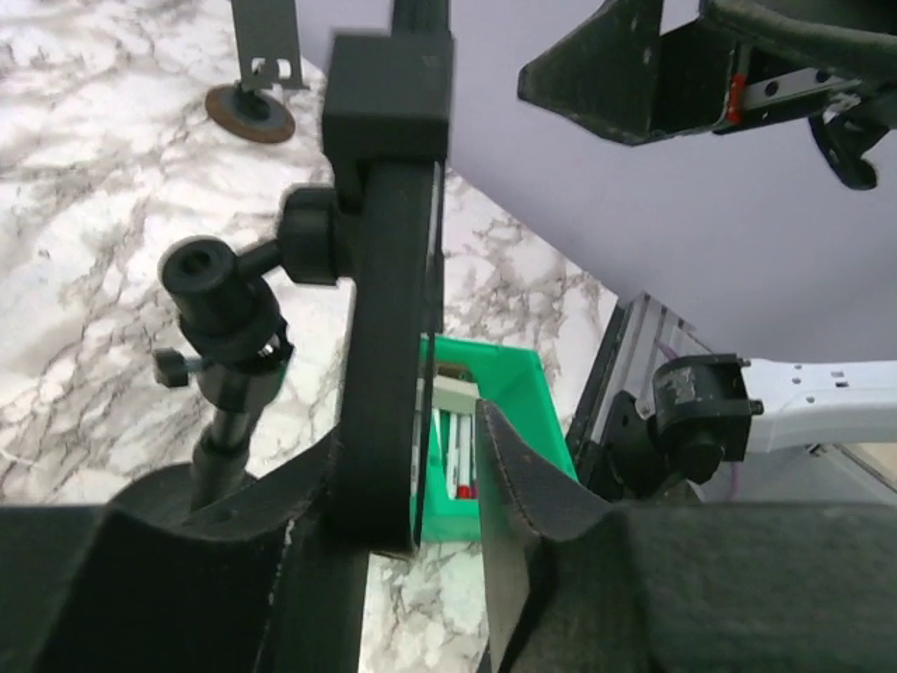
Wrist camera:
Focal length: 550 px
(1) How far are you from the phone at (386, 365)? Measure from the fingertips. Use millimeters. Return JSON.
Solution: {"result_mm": 63}
